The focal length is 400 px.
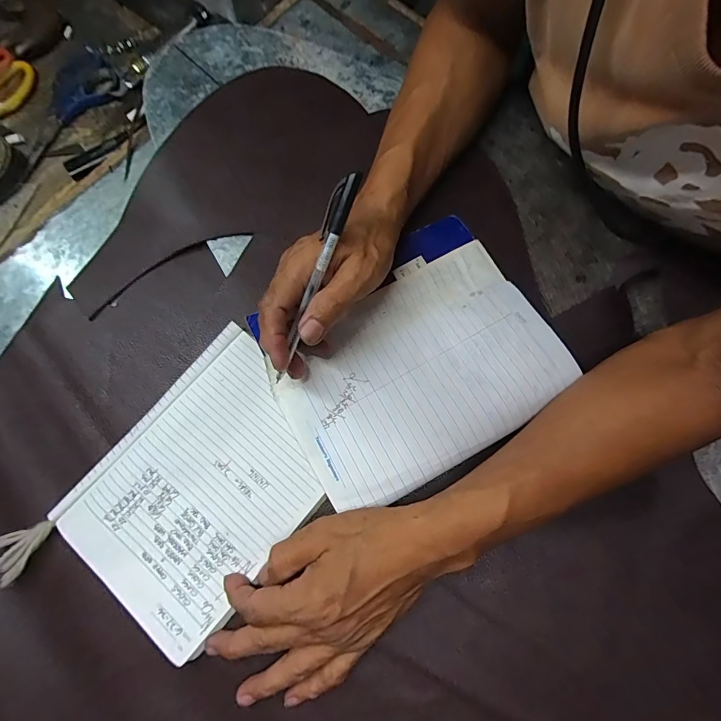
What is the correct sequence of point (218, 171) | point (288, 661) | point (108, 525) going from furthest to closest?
point (218, 171) > point (108, 525) > point (288, 661)

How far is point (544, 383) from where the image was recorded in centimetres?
29.9

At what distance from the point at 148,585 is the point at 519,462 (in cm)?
27.1

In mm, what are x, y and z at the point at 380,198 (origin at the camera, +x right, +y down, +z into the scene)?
(15, -125, 309)

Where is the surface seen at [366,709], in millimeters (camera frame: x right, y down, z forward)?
(4, 237, 270)

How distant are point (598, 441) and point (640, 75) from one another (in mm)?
199

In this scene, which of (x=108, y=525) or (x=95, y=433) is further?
(x=95, y=433)

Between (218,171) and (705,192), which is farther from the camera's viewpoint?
(218,171)

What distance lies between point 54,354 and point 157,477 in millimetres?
152

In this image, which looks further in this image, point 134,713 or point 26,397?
point 26,397

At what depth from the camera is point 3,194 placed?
0.416 m

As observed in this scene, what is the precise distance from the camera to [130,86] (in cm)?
44.3

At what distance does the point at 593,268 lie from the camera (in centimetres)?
35.5

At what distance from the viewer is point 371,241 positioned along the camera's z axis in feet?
0.934

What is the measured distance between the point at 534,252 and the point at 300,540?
1.012ft

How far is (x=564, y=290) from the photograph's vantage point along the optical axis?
13.79 inches

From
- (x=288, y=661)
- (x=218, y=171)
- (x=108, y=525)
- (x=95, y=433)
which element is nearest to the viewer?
(x=288, y=661)

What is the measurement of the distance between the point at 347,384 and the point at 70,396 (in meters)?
0.233

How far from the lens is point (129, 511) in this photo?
0.966ft

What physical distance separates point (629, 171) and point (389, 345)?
0.197m

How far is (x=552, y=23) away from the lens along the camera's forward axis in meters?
0.245

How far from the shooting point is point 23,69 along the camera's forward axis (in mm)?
456

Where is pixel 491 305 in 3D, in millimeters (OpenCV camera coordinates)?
(106, -44, 323)
